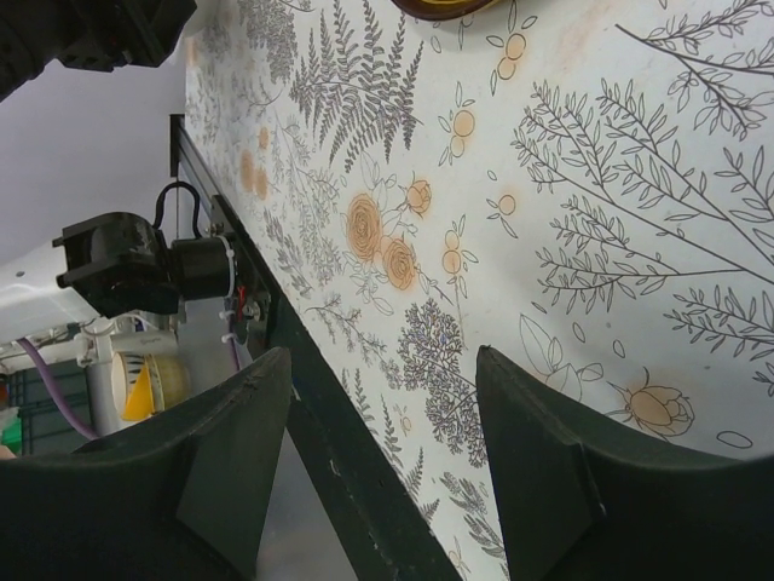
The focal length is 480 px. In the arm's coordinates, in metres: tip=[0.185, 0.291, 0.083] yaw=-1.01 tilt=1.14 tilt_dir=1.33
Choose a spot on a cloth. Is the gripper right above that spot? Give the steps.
Cloth: pixel (530, 178)
Spot straight below the gripper: (532, 329)
Gap right in the image ≈ -0.003 m
Gap up in the image ≈ 0.057 m
Image right, in the arm's axes = (cos(yaw), sin(yaw)) = (cos(-1.01), sin(-1.01)) = (0.532, -0.847)
Image up, in the arm's axes = (-sin(yaw), cos(yaw)) = (0.847, 0.532)
Move = gap right × image right + gap up × image up = -0.003 × (0.532, -0.847) + 0.057 × (0.847, 0.532) = (0.047, 0.033) m
Target = tip + move = (0.185, 0.291) + (0.047, 0.033) = (0.232, 0.324) m
Length of the move = √(0.047² + 0.033²) = 0.057 m
Lined up (within 0.02 m)? 0.057 ≥ 0.02, so no
